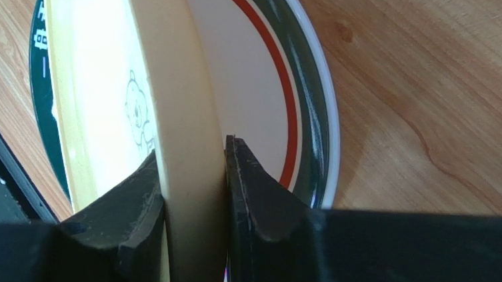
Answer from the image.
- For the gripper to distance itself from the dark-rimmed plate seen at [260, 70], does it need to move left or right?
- Left.
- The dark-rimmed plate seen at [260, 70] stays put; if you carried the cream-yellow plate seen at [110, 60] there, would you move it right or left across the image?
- Right.
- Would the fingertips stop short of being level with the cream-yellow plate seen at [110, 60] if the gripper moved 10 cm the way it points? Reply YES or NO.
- NO.
